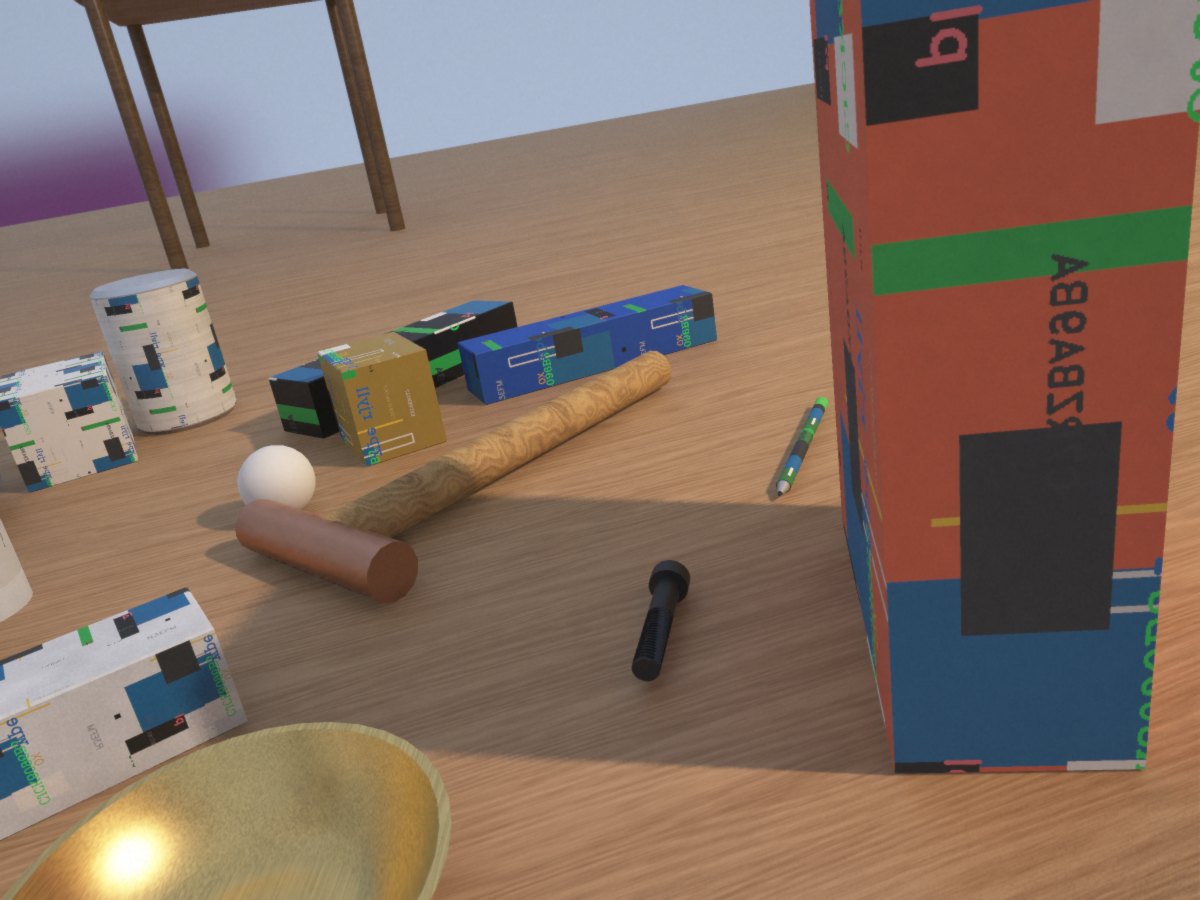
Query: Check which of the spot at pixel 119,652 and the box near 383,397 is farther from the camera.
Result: the box near 383,397
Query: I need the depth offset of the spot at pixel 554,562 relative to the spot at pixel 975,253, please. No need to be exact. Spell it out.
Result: twenty-one centimetres
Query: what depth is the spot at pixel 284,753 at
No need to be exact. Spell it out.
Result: twenty-seven centimetres
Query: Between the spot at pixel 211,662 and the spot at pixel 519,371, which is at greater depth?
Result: the spot at pixel 519,371
